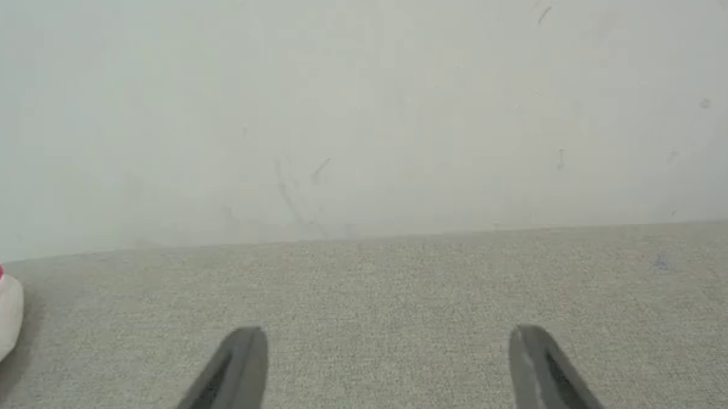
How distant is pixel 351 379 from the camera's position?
0.994ft

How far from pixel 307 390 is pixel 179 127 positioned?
0.353m

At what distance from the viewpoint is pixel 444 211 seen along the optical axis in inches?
23.77

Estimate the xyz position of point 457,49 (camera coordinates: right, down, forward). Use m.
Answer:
(0.080, -0.131, 0.530)

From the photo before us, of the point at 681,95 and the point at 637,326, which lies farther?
the point at 681,95

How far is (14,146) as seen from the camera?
59.6cm

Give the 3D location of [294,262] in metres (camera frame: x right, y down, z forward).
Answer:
(-0.050, 0.042, 0.432)

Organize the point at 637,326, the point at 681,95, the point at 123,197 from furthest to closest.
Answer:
1. the point at 123,197
2. the point at 681,95
3. the point at 637,326

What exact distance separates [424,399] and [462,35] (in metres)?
0.344

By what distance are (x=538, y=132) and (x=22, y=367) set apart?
1.473 feet

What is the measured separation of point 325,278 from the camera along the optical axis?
0.405 m

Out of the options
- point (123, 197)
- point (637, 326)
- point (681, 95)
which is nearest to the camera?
point (637, 326)

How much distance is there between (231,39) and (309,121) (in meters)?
0.093

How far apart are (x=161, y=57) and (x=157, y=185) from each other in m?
0.125

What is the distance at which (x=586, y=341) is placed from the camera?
1.015 feet

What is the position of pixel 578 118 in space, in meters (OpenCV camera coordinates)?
(0.198, -0.079, 0.551)

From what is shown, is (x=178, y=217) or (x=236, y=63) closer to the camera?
(x=236, y=63)

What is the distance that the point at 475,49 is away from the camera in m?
0.529

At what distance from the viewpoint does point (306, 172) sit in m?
0.592

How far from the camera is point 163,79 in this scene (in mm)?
558

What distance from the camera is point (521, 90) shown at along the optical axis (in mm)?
543

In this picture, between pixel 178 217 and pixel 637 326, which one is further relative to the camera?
pixel 178 217

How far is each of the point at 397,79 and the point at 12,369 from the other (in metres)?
0.368
